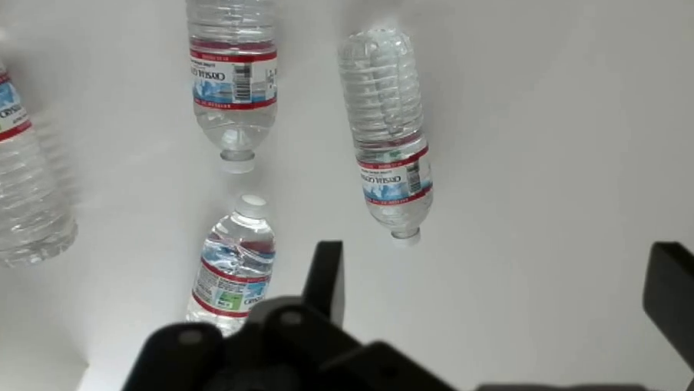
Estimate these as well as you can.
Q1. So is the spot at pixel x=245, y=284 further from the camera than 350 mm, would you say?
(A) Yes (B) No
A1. A

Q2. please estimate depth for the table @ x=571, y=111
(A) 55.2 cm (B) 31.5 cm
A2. A

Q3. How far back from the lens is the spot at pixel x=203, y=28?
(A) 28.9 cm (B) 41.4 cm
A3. B

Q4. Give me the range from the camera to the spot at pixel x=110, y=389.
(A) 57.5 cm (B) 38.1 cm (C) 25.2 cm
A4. A

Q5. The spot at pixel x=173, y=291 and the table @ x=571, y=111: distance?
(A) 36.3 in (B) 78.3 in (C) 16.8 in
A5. C

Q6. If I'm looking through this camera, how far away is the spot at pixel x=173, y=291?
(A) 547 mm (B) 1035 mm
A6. A

